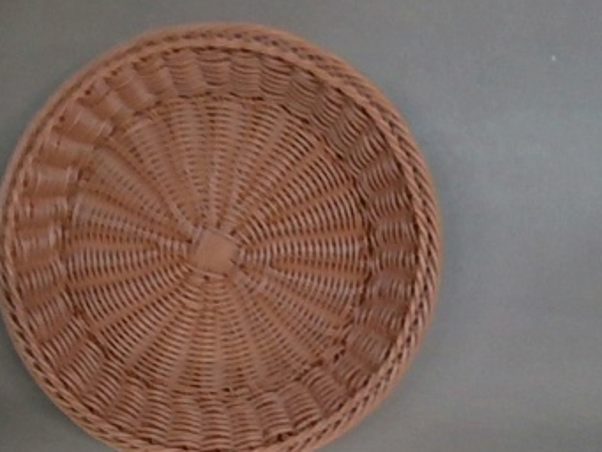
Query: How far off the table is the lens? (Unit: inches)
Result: about 19.9 inches
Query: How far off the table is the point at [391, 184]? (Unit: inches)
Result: about 1.8 inches
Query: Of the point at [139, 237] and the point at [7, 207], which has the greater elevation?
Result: the point at [7, 207]
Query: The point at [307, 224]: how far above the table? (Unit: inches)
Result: about 0.7 inches
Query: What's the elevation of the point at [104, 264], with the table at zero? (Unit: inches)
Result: about 0.7 inches
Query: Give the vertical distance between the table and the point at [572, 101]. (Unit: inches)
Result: about 0.0 inches
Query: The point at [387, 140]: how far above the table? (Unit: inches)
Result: about 2.2 inches
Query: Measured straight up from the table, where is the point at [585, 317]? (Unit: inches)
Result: about 0.0 inches
